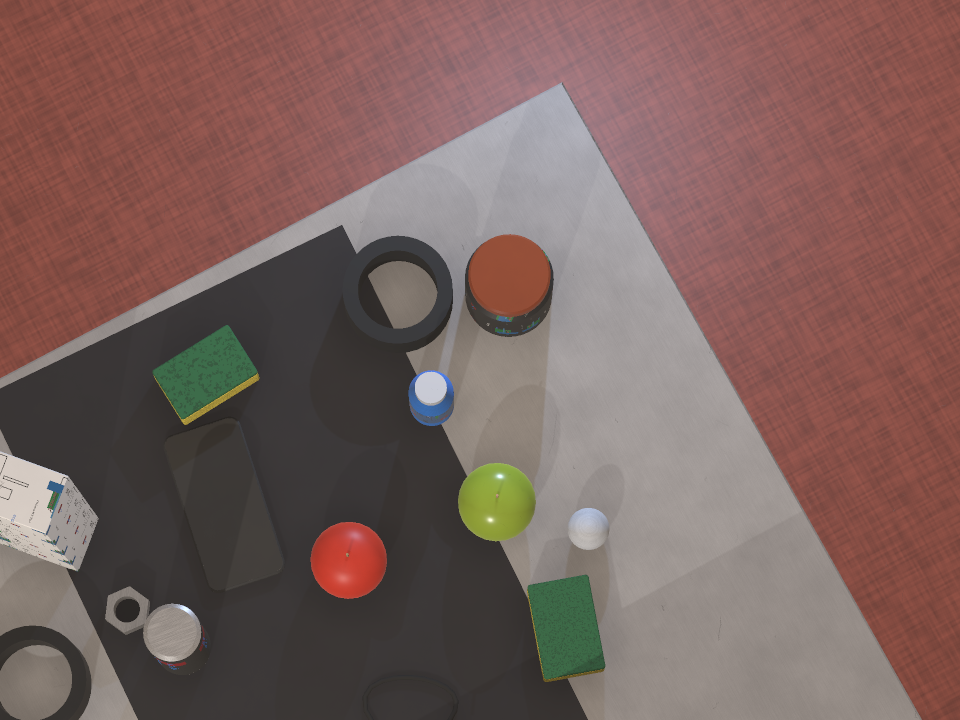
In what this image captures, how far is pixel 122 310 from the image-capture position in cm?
434.8

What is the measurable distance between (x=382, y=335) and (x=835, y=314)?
1.000 m

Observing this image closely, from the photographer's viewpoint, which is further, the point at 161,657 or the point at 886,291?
the point at 886,291

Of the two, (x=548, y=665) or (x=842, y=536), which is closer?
(x=548, y=665)

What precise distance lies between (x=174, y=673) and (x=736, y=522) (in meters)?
0.552

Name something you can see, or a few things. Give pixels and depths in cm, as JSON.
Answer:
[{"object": "bottle", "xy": [431, 398], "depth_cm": 343.6}, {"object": "nut", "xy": [114, 603], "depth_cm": 347.1}]

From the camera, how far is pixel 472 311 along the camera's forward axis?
350.5 centimetres

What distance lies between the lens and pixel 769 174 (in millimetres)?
4379

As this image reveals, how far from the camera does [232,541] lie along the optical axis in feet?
11.463

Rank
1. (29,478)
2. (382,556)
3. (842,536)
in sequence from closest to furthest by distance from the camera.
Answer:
(29,478) < (382,556) < (842,536)

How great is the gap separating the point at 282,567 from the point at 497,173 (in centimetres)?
43.7

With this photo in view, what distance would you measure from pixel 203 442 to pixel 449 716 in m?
0.351

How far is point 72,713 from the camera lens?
3.424 metres

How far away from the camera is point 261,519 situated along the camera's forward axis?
3498 millimetres

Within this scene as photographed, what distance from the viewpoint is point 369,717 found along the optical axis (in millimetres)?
3467

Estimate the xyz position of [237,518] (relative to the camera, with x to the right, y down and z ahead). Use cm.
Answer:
(-23.1, 15.1, 349.8)

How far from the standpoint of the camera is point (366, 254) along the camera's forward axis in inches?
137.96

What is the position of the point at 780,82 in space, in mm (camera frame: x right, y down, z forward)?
(360, -332, 4400)
